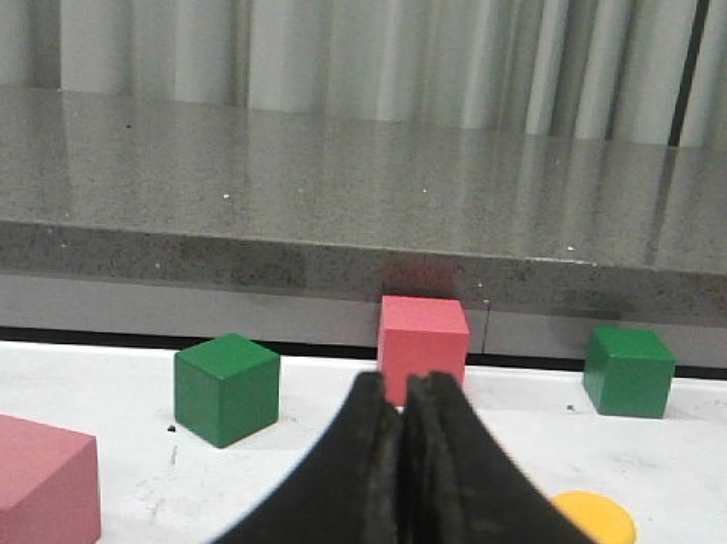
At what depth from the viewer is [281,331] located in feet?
1.97

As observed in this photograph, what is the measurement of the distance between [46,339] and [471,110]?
2.454 ft

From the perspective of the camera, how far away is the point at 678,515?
0.44 m

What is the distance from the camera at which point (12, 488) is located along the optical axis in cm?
33.5

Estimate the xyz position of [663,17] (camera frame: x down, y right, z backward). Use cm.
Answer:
(-38.6, 45.6, -110.7)

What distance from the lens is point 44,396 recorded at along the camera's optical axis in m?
0.52

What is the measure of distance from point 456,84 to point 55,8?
60.9cm

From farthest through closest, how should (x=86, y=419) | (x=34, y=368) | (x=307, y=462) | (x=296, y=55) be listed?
(x=296, y=55), (x=34, y=368), (x=86, y=419), (x=307, y=462)

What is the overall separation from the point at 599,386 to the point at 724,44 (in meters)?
0.82

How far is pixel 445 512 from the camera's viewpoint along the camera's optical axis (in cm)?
8.2

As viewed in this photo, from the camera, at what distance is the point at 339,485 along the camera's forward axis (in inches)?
3.31

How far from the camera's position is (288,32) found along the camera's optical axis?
110.5 cm

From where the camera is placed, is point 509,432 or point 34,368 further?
point 34,368

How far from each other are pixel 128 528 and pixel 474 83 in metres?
0.89

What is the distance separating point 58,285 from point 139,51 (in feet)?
2.20

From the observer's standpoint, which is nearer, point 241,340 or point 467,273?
point 241,340

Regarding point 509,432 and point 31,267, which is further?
point 31,267

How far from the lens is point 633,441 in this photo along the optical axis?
0.51 m

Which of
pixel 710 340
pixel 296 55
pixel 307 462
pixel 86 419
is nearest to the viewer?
pixel 307 462

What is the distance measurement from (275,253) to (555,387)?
24.0cm

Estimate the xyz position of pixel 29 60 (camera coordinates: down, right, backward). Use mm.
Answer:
(-318, -498, -1157)

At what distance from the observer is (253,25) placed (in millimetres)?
1126

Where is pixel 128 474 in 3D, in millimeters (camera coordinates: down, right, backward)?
(116, -134, -446)
